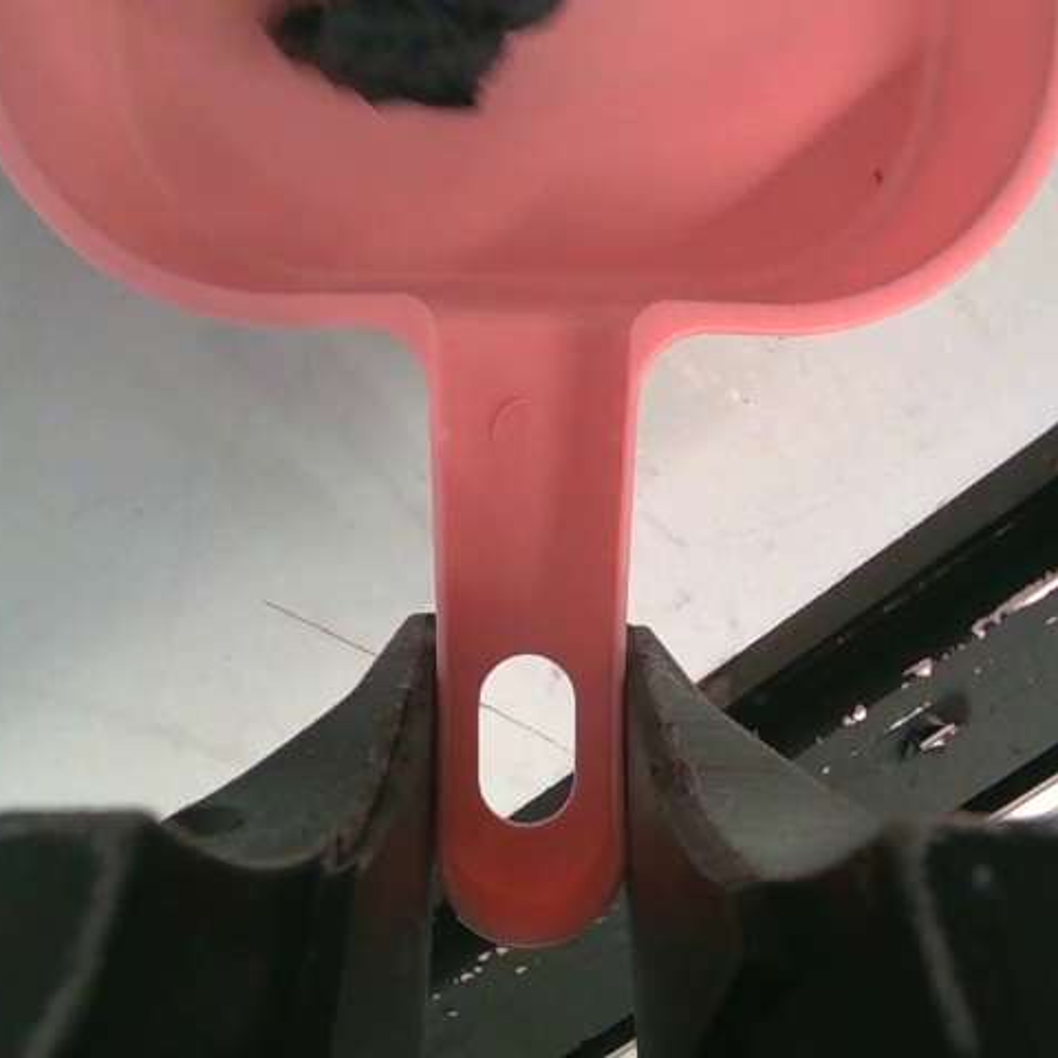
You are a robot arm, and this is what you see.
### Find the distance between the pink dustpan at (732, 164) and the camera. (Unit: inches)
Approximately 5.7 inches.

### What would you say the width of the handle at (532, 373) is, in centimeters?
2.4 centimeters

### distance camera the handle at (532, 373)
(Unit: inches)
4.5 inches from the camera.

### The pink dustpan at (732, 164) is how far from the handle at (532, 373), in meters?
I get 0.057 meters.

